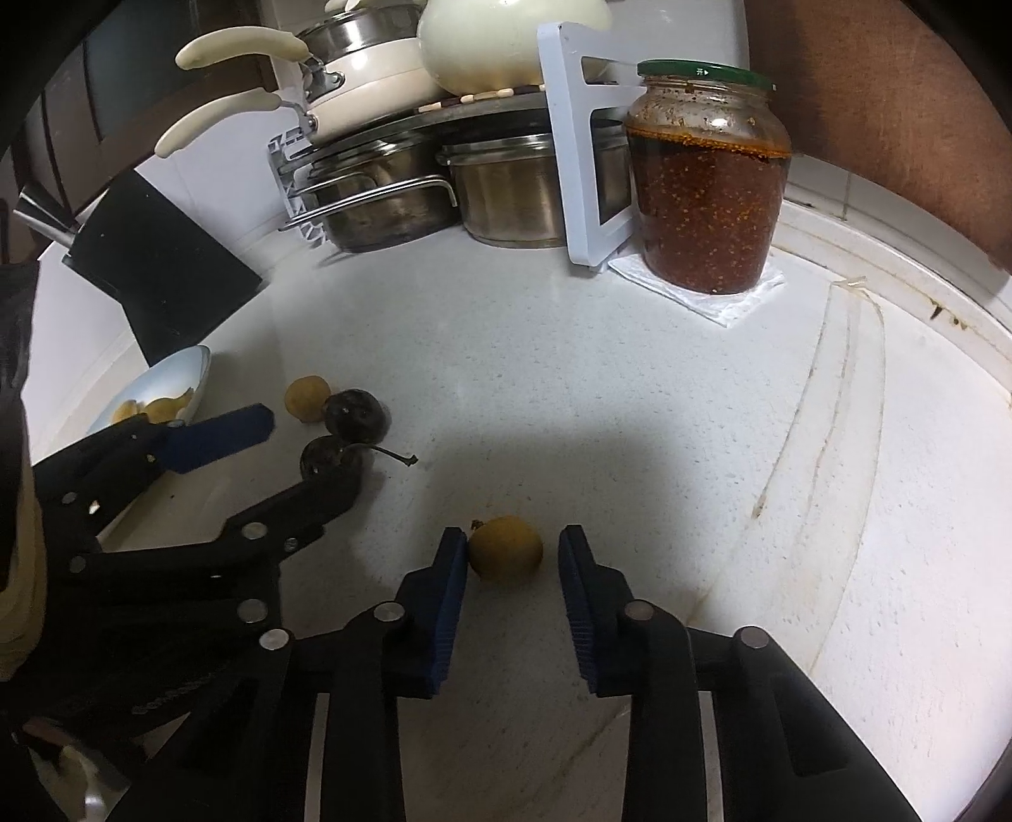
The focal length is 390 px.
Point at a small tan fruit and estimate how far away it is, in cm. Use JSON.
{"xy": [504, 549], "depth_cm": 11.2}
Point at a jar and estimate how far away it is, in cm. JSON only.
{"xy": [708, 143], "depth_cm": 13.6}
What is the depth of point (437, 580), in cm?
9.3
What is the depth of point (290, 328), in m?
0.28
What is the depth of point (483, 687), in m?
0.10
